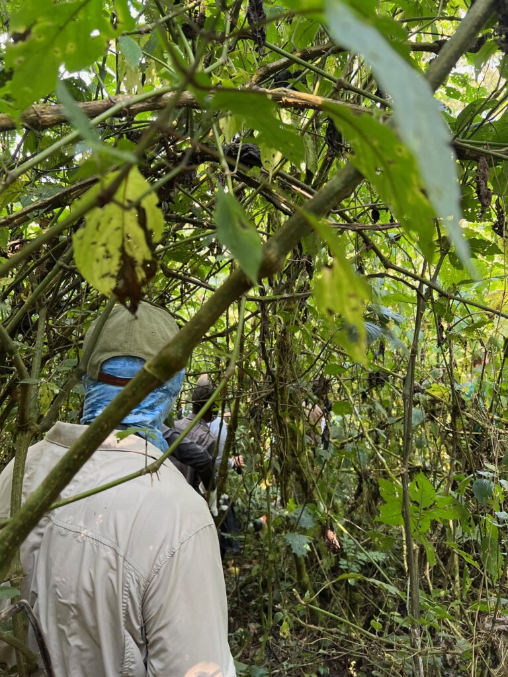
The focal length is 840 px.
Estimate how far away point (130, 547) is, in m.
1.32
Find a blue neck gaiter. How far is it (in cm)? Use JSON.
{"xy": [143, 411], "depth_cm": 151.1}
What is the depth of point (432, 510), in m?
1.71
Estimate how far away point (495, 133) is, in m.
1.45
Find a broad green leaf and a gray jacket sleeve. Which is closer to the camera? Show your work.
Broad green leaf: at (391, 172), depth ≈ 77.2 cm
Gray jacket sleeve: at (192, 457), depth ≈ 317.0 cm
Comparison: 77.2 < 317.0
Closer to the camera: broad green leaf
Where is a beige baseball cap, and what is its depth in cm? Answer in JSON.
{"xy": [129, 336], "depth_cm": 150.2}
